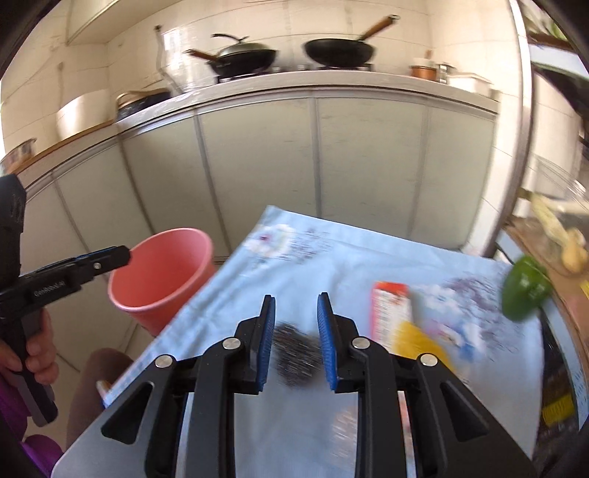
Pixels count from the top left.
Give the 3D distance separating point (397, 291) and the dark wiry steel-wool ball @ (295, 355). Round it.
14 cm.

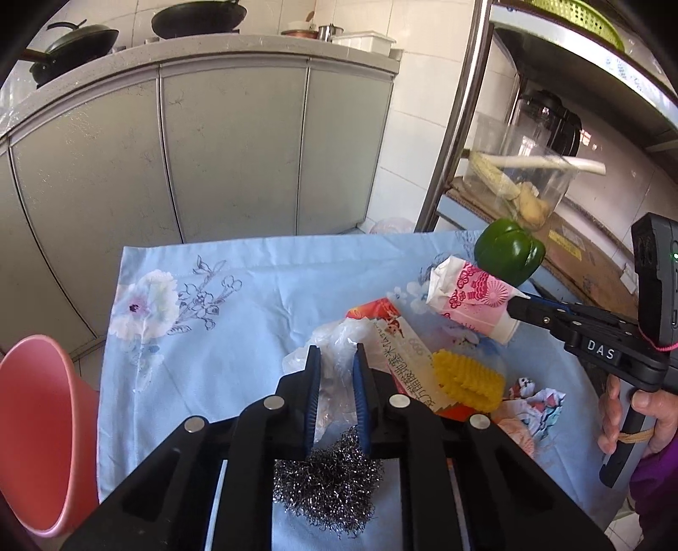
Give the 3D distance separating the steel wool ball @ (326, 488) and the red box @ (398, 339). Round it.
12 cm.

